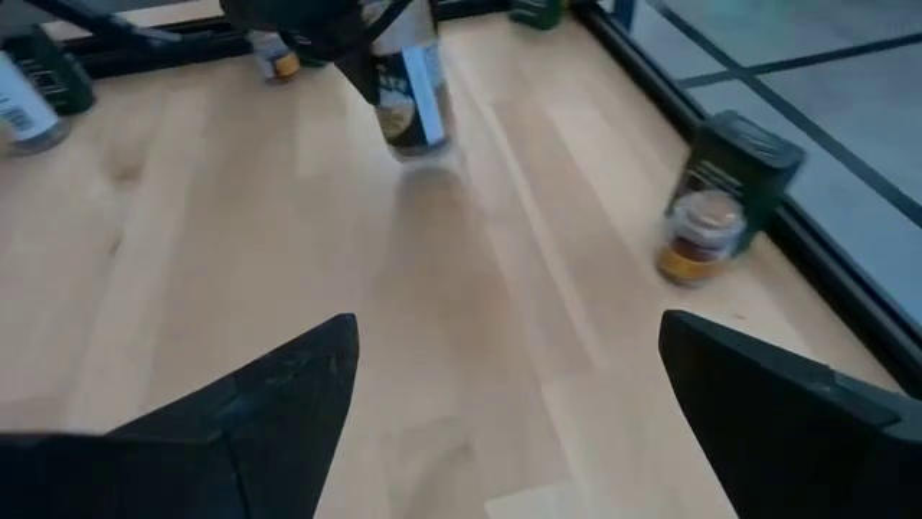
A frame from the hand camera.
[request] In which direction and by how much should the end effector translate sideways to align with the small jar @ x=706, y=224? Give it in centimeters. Return JSON. Use signs: + is right.
[reply] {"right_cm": 13.4}
[request] How far must I push the gripper forward so the fingertips line up with the small jar @ x=706, y=224? Give it in centimeters. Return JSON.
[reply] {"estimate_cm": 16.8}
